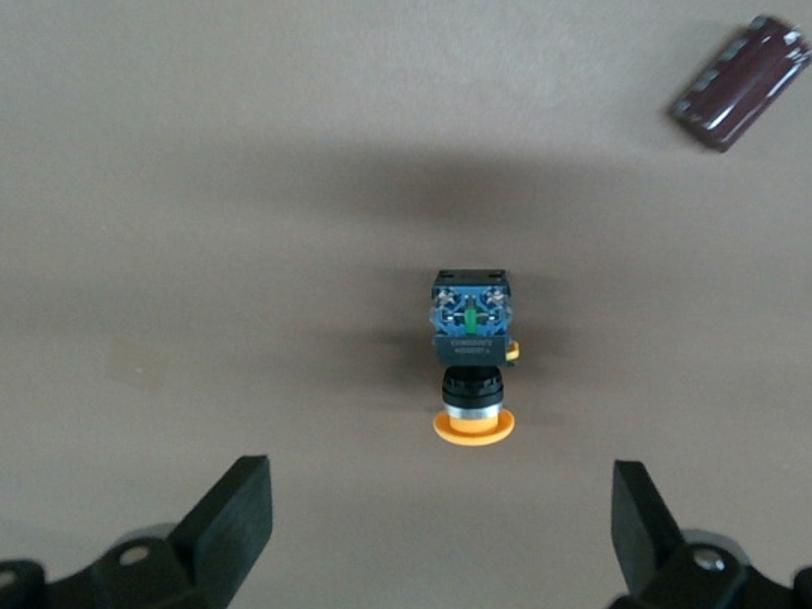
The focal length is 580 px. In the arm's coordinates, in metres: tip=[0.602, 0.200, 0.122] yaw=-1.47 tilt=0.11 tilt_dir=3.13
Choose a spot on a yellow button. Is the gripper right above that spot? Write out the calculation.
Yellow button: pixel (471, 367)
Where the gripper would land: (461, 344)
Offset right in the image ≈ 0.005 m
Offset up in the image ≈ -0.015 m
Image right, in the arm's axes = (cos(yaw), sin(yaw)) = (cos(-1.47), sin(-1.47)) = (0.101, -0.995)
Image up, in the arm's axes = (-sin(yaw), cos(yaw)) = (0.995, 0.101)
Move = offset right × image right + offset up × image up = 0.005 × (0.101, -0.995) + (-0.015) × (0.995, 0.101) = (-0.014, -0.006) m
Goal = tip + move = (0.602, 0.200) + (-0.014, -0.006) = (0.588, 0.194) m
Distance to move = √((-0.014)² + (-0.006)²) = 0.015 m
Lined up (within 0.02 m)? 0.015 < 0.02, so yes
